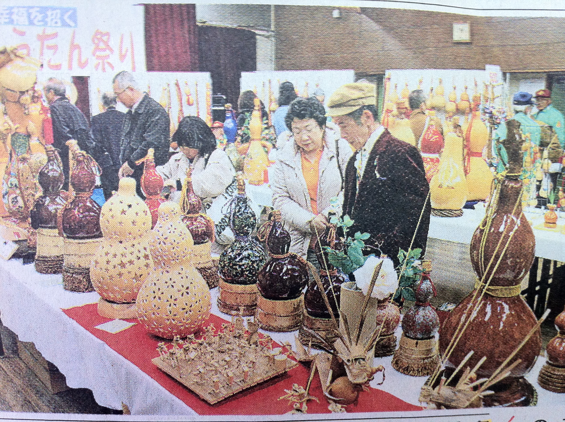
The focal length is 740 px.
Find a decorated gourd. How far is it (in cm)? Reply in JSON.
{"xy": [48, 215], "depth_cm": 236.2}
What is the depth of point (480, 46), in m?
2.259
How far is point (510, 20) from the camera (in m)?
2.267
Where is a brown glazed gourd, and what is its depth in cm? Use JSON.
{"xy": [500, 292], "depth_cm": 219.5}
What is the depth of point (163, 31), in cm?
221.1
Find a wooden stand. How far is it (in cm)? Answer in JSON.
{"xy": [78, 264], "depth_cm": 234.6}
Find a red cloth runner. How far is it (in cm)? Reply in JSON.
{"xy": [238, 402], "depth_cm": 213.6}
